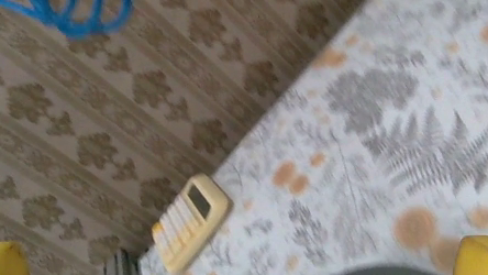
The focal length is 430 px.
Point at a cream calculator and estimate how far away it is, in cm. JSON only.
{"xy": [195, 215], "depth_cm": 62.6}
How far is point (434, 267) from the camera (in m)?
0.34
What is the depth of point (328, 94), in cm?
62.1
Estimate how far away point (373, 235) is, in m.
0.41
